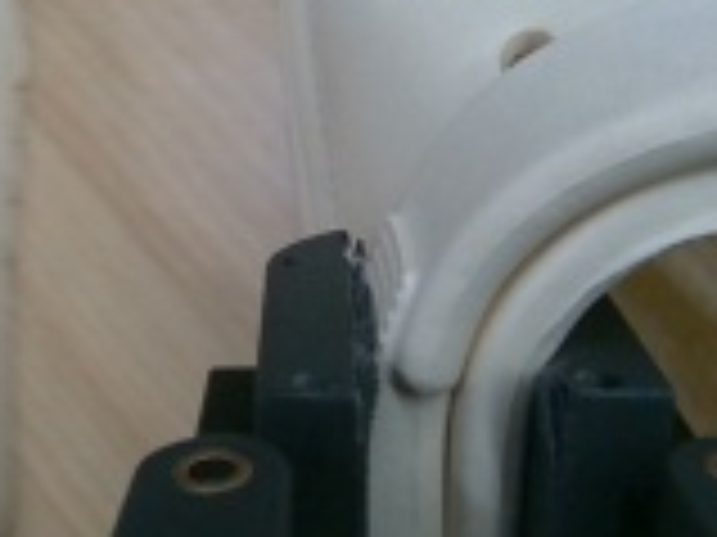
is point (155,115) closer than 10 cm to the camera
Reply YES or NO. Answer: NO.
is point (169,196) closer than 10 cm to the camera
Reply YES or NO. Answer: NO.
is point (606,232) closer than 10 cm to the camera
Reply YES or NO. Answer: YES.
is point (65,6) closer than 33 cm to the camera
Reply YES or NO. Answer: YES.
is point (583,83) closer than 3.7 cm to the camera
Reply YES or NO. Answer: NO.
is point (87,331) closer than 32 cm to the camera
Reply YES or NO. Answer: YES.
